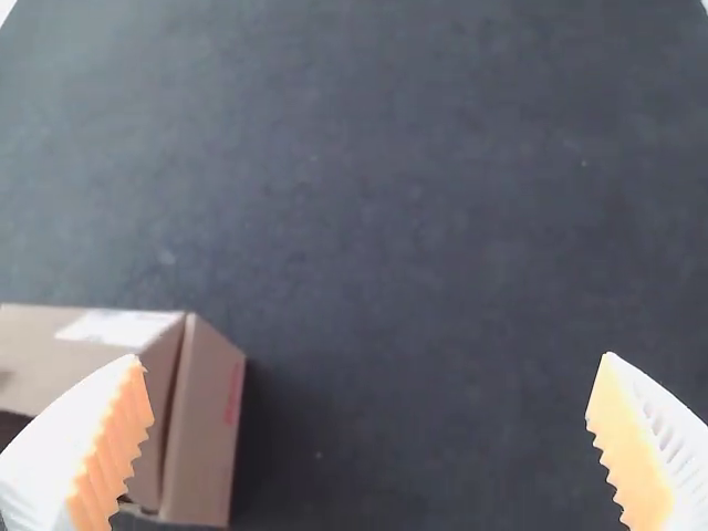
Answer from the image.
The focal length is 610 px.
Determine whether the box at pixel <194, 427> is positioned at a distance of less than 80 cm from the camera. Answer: Yes
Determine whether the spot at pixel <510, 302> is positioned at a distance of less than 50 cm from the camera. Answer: Yes
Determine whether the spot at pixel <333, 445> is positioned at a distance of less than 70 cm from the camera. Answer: Yes
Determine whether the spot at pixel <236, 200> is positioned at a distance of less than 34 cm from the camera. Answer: No
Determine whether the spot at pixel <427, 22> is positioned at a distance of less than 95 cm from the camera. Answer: Yes
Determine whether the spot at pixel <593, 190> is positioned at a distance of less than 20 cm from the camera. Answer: No
